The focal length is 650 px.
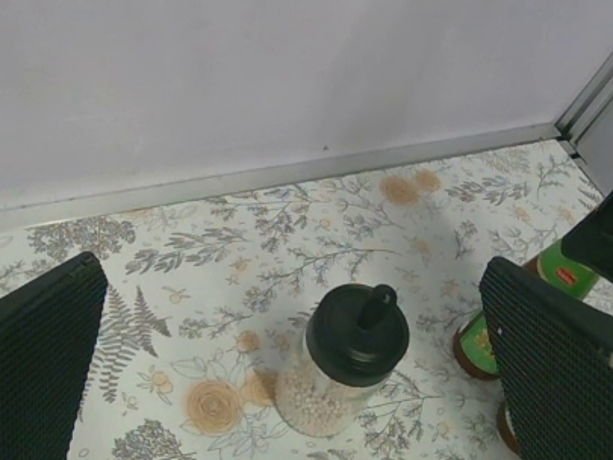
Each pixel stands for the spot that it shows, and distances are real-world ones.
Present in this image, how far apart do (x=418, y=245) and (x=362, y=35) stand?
8.00 inches

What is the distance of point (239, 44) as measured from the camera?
48.9 cm

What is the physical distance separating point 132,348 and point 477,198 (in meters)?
0.384

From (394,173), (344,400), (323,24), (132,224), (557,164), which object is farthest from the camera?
(557,164)

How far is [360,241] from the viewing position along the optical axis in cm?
60.1

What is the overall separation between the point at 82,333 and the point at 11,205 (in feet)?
1.427

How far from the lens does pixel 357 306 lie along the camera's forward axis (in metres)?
0.415

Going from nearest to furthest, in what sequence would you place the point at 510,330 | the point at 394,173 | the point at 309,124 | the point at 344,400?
1. the point at 510,330
2. the point at 344,400
3. the point at 309,124
4. the point at 394,173

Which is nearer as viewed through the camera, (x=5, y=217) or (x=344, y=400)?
(x=344, y=400)

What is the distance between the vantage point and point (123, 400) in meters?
0.455

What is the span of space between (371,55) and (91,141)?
0.810 ft

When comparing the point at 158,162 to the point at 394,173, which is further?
the point at 394,173

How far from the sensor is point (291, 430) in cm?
47.6

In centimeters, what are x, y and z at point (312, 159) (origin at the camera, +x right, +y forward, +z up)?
(0.6, 64.9, 7.1)

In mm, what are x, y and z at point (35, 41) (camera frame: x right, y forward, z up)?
(-175, 411, 122)

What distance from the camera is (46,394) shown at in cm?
11.5

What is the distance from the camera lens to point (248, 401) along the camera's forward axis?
47.9 centimetres

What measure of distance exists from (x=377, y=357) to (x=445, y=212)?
285 mm

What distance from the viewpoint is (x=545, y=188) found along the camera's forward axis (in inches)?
28.27

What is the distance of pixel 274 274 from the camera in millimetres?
551

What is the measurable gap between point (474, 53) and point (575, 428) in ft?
1.891

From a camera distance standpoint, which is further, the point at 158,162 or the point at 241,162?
the point at 241,162

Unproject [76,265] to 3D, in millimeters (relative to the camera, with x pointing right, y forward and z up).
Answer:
(-46, 132, -7)
